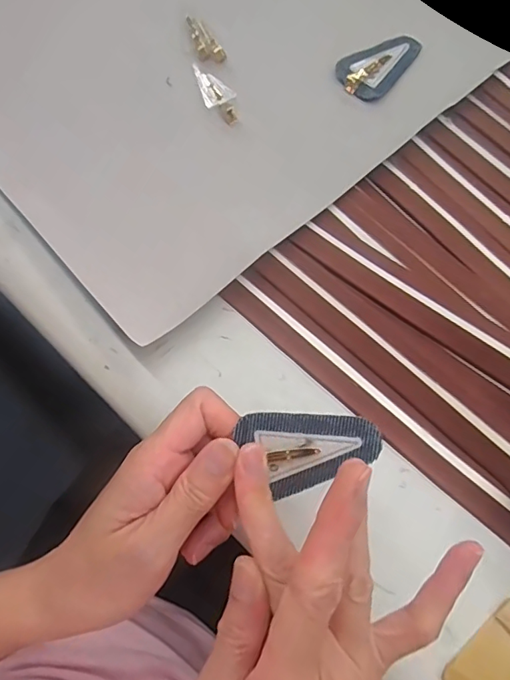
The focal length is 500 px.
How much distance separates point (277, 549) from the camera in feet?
0.687

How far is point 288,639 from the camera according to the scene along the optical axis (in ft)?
0.588

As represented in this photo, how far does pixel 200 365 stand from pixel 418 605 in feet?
0.570

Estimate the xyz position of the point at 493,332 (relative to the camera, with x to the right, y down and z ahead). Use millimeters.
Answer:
(144, -5, 300)

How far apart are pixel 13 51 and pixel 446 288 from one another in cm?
35.2

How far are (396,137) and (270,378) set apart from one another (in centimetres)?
18.9

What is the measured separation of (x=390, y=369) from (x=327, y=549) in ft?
0.482

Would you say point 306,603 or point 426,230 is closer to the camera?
point 306,603

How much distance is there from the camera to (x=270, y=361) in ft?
1.024

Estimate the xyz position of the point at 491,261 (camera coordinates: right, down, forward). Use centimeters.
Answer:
(15.5, -5.1, 32.5)

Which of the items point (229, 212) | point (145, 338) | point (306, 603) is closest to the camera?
point (306, 603)

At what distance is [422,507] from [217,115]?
293 millimetres

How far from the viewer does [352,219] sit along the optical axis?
32.6 centimetres

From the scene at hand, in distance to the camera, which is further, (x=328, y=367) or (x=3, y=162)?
(x=3, y=162)

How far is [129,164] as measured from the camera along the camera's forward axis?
13.72 inches

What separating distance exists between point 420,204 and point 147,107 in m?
0.207

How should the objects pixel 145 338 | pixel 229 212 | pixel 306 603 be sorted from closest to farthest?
pixel 306 603 → pixel 145 338 → pixel 229 212

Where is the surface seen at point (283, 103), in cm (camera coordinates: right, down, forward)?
(2.0, -17.0, 35.7)

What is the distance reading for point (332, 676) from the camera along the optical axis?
7.45 inches

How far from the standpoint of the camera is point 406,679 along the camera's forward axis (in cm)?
26.5

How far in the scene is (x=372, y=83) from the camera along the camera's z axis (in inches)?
14.12

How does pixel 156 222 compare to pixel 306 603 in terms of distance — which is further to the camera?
pixel 156 222

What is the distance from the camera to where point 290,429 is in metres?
0.236
